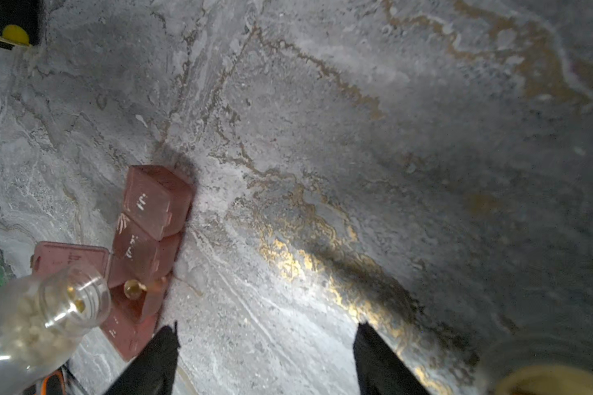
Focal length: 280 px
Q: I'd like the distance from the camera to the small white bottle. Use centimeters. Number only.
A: 12.9
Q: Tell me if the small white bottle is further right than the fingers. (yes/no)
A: No
